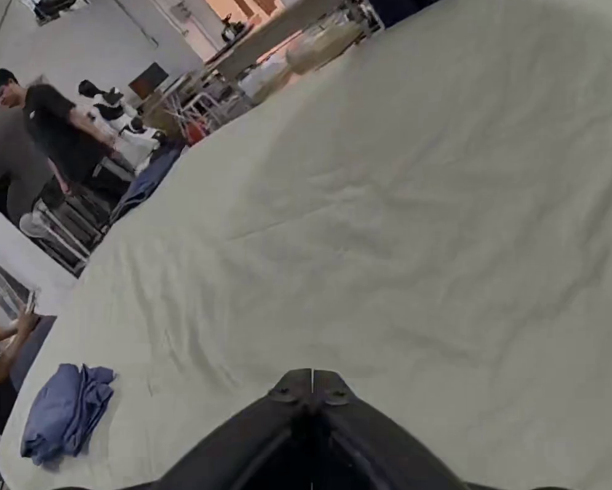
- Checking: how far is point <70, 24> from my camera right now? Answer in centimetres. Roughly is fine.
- Approximately 413 centimetres.
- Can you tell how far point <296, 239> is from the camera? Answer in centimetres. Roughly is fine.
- Approximately 42 centimetres.
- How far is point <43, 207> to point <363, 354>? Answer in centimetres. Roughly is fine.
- The distance is about 478 centimetres.
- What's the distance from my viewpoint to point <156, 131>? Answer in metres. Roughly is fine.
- About 3.68 metres.
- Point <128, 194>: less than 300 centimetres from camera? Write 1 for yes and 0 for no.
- 1
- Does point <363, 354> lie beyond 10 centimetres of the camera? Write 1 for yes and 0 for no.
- 1
